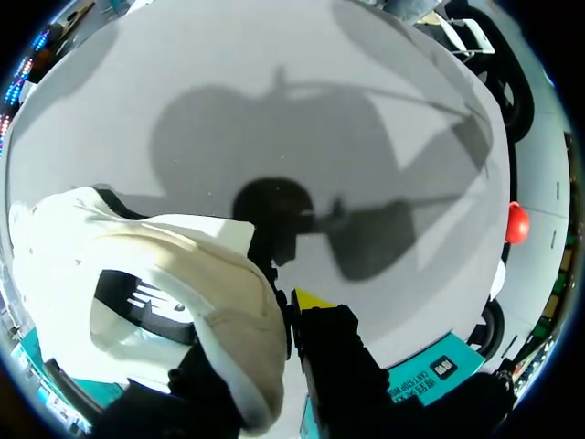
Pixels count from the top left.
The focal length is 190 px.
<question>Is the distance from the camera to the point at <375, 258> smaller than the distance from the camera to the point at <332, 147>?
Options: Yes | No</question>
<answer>No</answer>
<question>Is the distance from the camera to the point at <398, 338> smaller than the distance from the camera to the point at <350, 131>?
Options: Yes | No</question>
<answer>No</answer>
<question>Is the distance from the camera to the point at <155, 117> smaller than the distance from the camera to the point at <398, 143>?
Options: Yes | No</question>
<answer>Yes</answer>
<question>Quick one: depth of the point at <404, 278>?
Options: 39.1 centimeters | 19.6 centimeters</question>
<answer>19.6 centimeters</answer>
